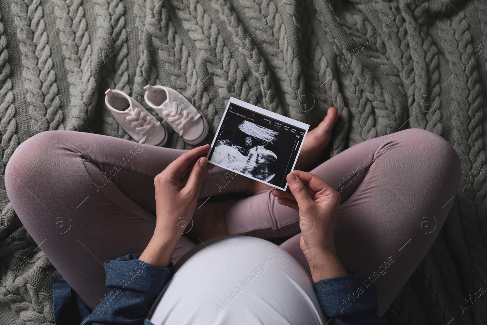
The scene depth at the white baby sneaker at (177, 113) is 0.564m.
Weighing the surface at (104, 226) against the surface at (454, 238) for camera distance, the nearer is the surface at (104, 226).
Going straight from the baby shoe pair at (164, 108) to the white baby sneaker at (177, 113) covers 0.021m.
